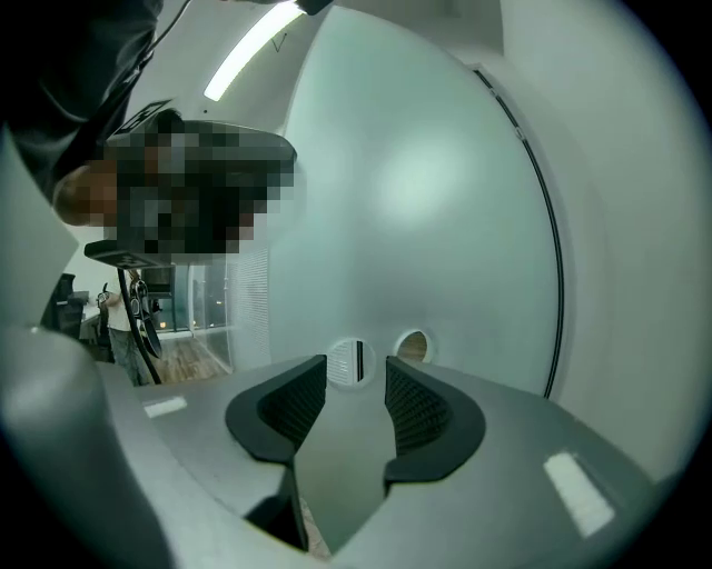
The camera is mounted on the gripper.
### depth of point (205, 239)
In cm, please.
11.4 cm.

